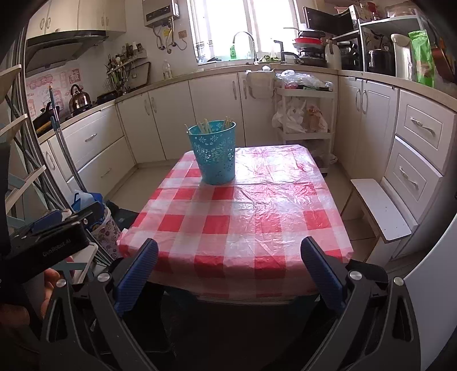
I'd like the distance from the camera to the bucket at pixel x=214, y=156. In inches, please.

roughly 17.7 inches

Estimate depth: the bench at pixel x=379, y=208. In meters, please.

roughly 0.528 meters

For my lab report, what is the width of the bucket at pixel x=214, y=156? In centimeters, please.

roughly 11.2 centimeters

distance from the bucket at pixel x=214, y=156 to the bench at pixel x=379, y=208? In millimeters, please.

roughly 683 millimeters

